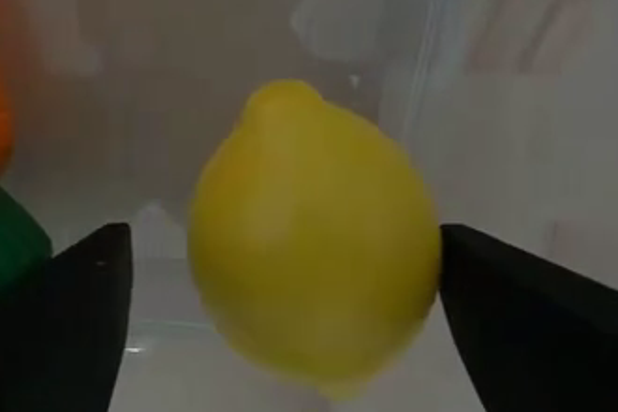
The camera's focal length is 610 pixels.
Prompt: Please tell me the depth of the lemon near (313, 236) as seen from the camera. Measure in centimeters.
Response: The lemon near (313, 236) sits about 9.5 cm away.

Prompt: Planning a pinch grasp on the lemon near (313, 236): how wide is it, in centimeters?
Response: It measures about 4.5 cm.

